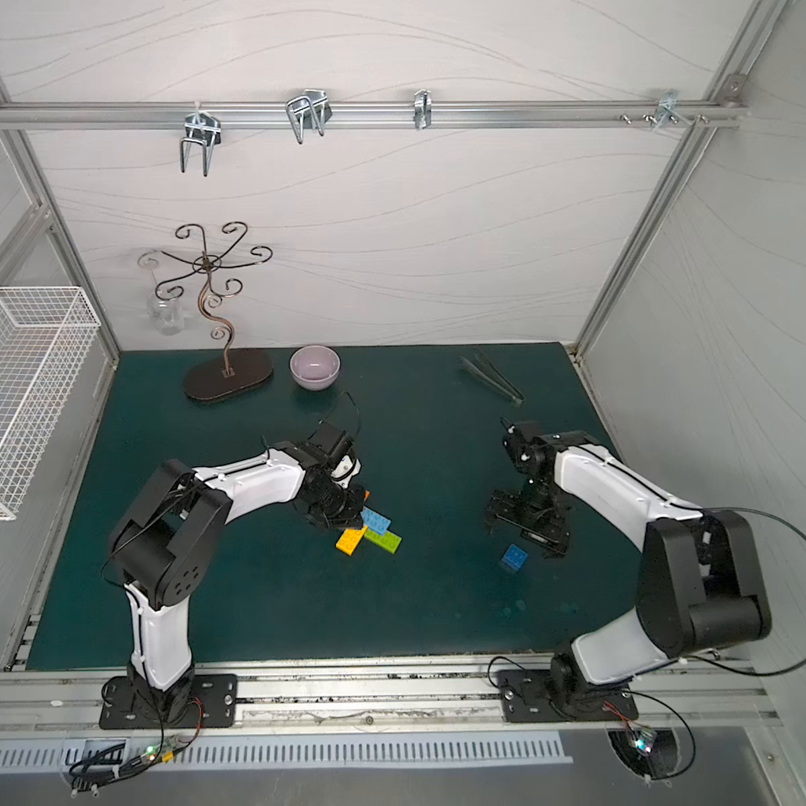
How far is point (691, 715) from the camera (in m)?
0.756
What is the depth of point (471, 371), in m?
1.184
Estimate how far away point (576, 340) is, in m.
1.256
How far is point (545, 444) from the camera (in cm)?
66.9
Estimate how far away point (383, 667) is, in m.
0.794
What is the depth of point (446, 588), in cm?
86.8
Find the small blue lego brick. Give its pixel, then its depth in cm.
(514, 557), 88.6 cm
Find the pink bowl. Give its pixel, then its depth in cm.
(314, 368), 115.9 cm
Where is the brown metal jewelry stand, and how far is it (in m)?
(211, 382), 1.143 m
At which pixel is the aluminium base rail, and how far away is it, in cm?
(457, 696), 77.2 cm
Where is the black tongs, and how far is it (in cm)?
(504, 386), 115.4 cm
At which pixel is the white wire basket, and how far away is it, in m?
(15, 360), 0.777 m
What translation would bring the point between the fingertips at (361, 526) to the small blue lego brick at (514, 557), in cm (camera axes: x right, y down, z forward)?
27.5, 4.8, -2.3
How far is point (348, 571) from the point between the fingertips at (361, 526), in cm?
8.2
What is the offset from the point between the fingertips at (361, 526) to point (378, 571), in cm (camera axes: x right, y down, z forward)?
2.9, 7.7, -1.7
